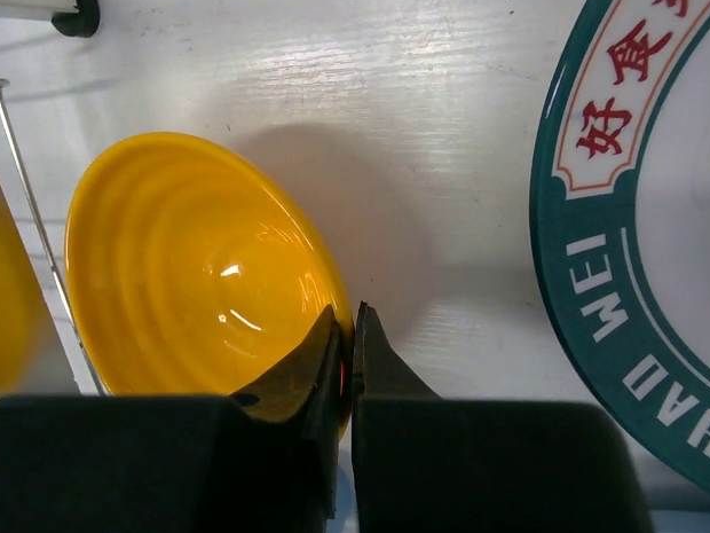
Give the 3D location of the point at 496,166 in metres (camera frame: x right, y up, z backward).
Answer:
(0.046, 0.032, -0.143)

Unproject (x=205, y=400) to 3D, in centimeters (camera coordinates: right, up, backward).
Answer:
(-1.1, -1.0, -3.5)

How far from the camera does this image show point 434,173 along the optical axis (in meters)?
0.152

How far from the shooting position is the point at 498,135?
139mm

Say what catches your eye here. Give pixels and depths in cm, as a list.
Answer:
- white patterned-rim plate (645, 252): 12.6 cm
- small yellow-orange bowl (187, 275): 19.1 cm

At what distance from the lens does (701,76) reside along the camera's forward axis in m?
0.108

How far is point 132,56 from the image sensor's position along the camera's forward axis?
7.30 inches

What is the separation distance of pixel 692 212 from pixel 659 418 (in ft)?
0.203

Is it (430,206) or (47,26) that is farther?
(47,26)

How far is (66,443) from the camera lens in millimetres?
33

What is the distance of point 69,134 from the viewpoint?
21.7 centimetres

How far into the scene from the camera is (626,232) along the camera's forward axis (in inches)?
4.91

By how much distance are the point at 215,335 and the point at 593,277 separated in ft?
0.481

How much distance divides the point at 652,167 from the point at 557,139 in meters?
0.030

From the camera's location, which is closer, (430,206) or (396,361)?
(396,361)

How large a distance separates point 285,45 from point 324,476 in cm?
14.2

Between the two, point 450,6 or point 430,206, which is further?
point 430,206

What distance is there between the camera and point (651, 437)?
0.132 metres
